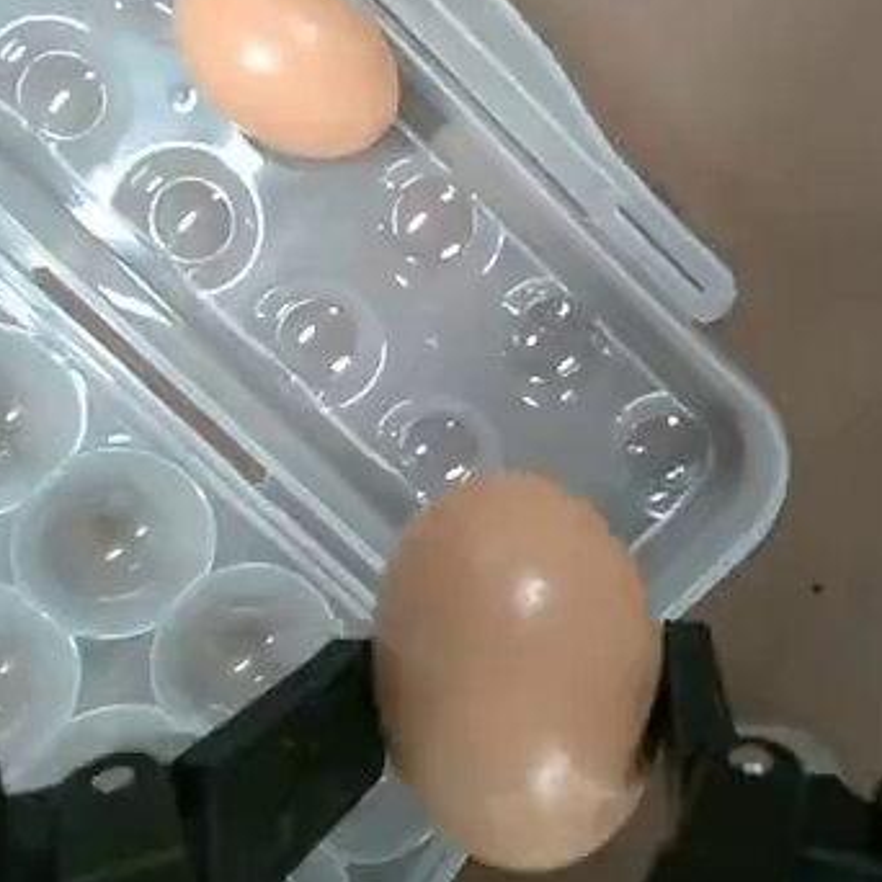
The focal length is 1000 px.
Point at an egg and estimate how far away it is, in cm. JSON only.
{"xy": [519, 633], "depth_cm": 13.3}
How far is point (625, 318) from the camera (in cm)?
28.5
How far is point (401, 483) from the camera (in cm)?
29.2
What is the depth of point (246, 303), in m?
0.283
